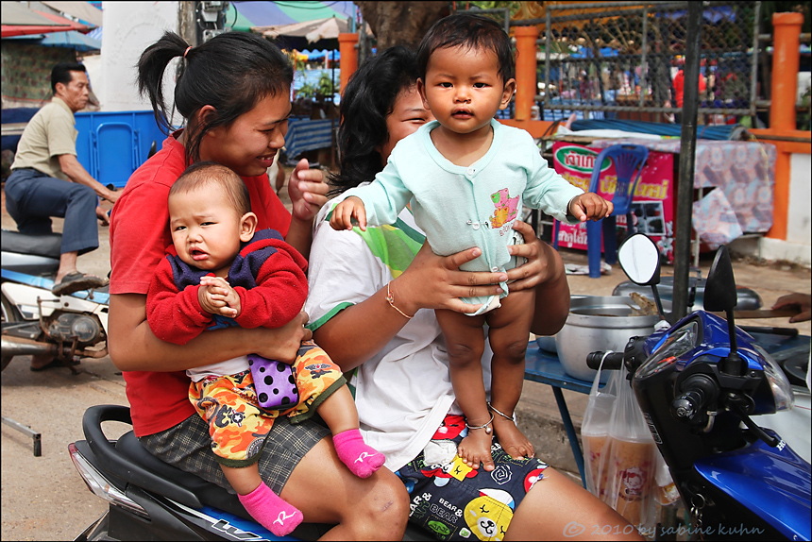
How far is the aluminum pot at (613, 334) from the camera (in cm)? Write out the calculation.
Endpoints: (557, 332), (652, 332)
True size ≈ 30.6 cm
Size in pixels = 652 - 557 = 95 px
Focal length ≈ 700 px
Depth = focal length × true size / size in pixels = 700 × 30.6 / 95 = 225.5 cm
